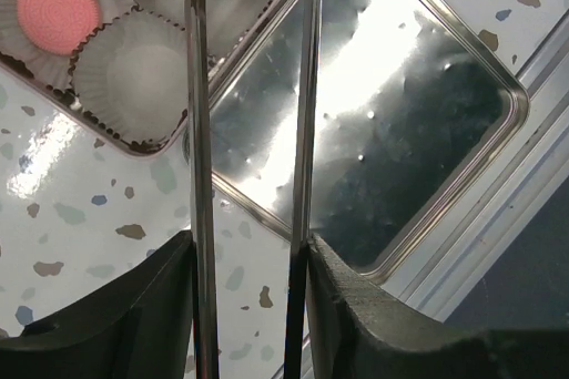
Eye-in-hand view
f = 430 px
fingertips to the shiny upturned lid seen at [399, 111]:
19 cm
